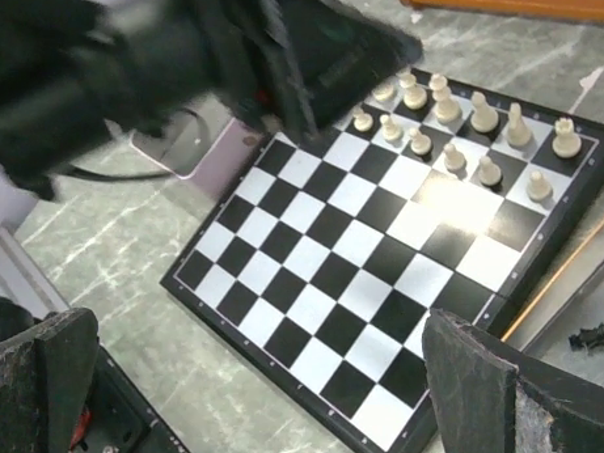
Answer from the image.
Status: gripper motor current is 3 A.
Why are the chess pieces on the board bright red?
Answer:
They aren't red; they're cream.
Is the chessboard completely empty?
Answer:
No, there are chess pieces along one side of it.
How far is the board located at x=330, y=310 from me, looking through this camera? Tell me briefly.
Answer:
0.432 m or so.
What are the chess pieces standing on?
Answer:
The chess pieces are standing on a black and white chessboard.
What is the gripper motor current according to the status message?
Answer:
The gripper motor current is 3 A.
